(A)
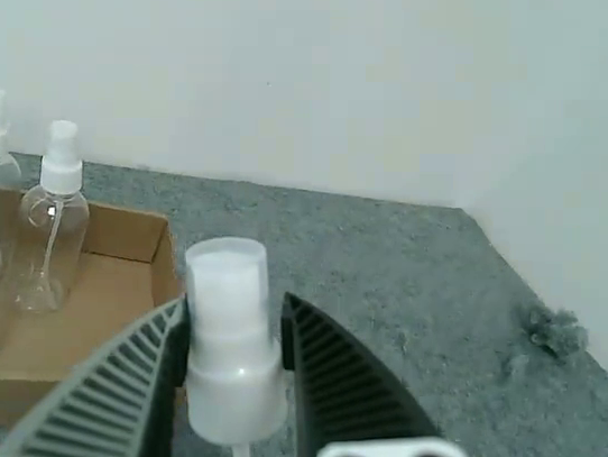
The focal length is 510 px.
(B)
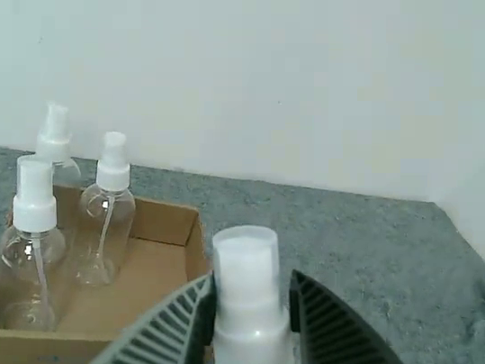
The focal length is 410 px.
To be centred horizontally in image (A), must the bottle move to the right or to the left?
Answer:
Right
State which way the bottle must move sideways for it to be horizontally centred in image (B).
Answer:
Right
